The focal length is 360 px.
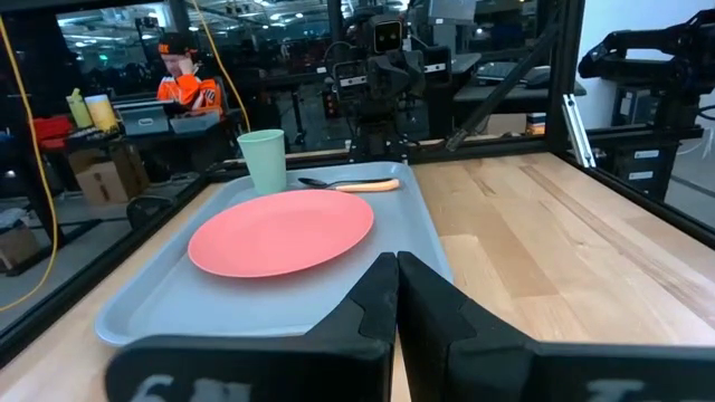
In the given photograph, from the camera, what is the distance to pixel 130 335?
34.3 cm

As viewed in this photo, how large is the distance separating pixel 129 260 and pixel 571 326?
1.774 feet

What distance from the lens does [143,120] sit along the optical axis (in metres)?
1.799

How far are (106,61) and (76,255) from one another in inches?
60.13

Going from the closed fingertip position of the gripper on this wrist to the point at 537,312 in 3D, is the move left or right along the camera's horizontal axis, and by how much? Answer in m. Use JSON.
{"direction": "right", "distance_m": 0.152}

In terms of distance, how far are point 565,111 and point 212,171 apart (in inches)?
28.47

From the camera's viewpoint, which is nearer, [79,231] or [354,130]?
[354,130]

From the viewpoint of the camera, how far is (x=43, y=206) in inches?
90.64

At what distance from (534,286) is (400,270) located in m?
0.324

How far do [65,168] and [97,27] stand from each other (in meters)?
1.310

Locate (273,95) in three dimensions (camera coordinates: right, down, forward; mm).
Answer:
(-778, -968, 3208)

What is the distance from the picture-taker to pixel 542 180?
0.608m

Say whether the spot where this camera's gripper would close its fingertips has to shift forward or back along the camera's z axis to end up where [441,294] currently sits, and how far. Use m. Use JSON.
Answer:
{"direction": "back", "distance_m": 0.033}

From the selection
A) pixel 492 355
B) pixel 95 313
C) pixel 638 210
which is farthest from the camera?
pixel 638 210

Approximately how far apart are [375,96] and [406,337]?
19.15 inches

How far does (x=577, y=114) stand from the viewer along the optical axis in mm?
662

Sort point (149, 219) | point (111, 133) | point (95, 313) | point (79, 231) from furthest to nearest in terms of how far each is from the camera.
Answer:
1. point (79, 231)
2. point (111, 133)
3. point (149, 219)
4. point (95, 313)

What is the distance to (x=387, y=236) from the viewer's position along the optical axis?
0.479 metres

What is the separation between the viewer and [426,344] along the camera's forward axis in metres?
0.072

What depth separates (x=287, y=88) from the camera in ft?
10.543

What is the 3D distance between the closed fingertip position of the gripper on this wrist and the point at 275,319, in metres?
0.274

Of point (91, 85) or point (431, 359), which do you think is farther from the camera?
point (91, 85)

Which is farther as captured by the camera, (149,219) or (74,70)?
(74,70)

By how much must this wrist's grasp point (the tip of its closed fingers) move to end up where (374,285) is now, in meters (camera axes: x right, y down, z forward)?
(-0.007, -0.001, -0.029)

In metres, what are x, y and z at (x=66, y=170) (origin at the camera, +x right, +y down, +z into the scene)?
(-2.654, -0.308, 3.226)

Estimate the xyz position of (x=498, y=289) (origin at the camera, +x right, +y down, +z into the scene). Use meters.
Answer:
(0.138, 0.085, 0.361)

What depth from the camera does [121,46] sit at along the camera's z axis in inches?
110.08
